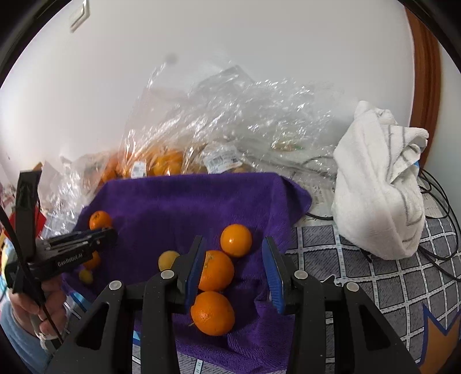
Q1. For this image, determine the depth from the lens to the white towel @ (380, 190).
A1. 124 millimeters.

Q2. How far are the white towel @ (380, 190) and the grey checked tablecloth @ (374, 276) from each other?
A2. 90 millimeters.

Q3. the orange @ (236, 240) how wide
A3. 33 millimeters.

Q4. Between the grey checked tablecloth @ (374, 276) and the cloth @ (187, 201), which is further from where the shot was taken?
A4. The cloth.

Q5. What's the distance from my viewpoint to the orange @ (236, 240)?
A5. 167 millimeters.

